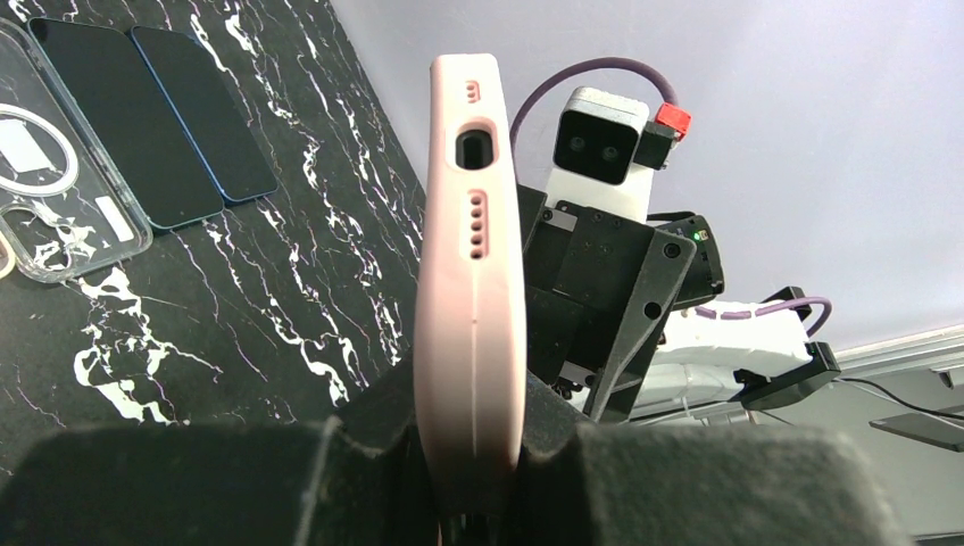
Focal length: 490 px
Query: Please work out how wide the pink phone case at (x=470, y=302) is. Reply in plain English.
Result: It measures about 1.4cm.
